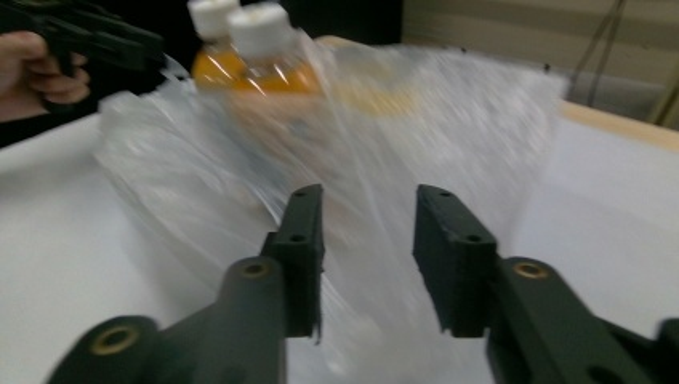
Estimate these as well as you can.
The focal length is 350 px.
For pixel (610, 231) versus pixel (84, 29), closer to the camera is pixel (610, 231).
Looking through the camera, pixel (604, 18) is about 115.0 cm away.
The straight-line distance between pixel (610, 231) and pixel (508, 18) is 140.9 cm.
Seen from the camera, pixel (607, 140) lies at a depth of 32.0 cm.
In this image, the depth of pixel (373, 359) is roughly 20.3 cm.
